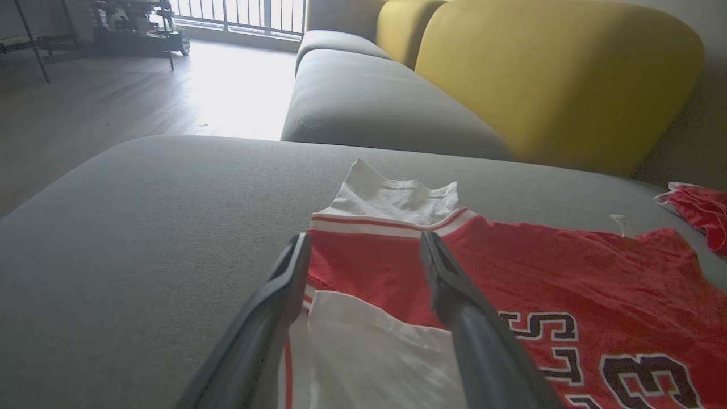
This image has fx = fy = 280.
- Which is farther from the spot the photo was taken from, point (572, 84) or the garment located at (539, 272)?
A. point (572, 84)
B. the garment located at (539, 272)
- A.
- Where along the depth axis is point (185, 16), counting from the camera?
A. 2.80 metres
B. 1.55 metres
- A.
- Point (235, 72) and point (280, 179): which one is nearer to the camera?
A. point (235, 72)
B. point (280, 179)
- B.
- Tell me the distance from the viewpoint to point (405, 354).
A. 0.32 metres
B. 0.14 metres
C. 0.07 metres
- B.
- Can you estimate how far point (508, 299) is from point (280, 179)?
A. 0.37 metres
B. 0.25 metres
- B.
